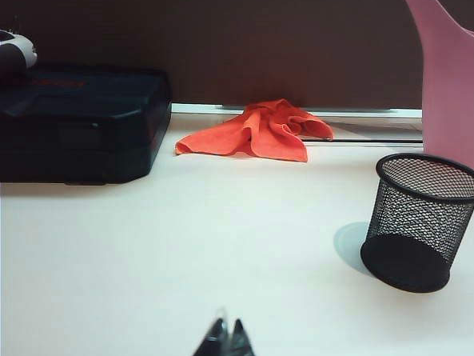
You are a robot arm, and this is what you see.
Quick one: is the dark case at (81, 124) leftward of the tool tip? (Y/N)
Y
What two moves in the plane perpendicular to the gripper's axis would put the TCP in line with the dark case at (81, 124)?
20.2 cm left; 5.9 cm down
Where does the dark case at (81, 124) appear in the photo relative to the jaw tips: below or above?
above
